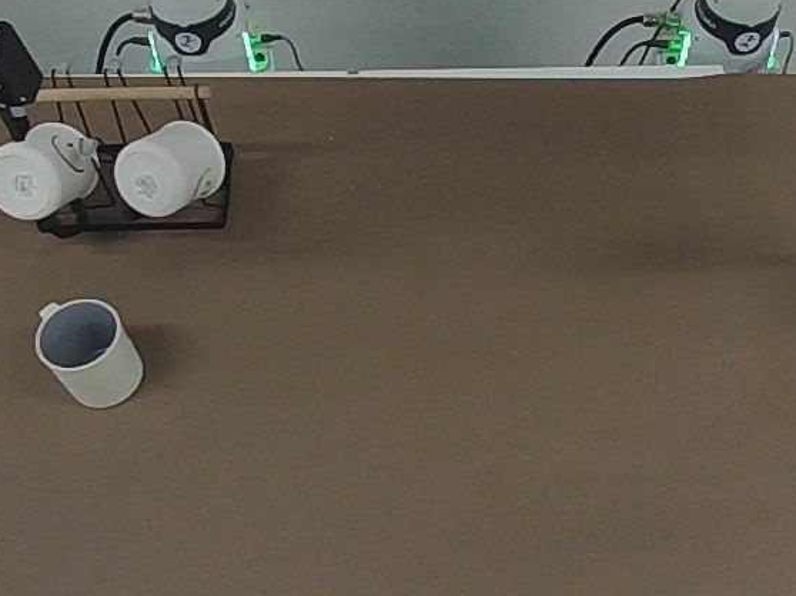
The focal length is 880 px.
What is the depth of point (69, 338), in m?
0.929
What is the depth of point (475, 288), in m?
1.042
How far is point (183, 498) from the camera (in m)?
0.886
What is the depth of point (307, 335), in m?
0.997
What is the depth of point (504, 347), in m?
0.995
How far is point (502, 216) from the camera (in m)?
1.105
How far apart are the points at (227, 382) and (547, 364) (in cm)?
35.4
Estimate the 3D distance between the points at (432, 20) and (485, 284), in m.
1.063
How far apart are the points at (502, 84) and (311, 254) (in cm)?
38.3
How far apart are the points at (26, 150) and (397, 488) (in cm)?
53.5
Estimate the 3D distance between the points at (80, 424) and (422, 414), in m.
0.362
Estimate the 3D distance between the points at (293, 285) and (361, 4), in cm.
104.3
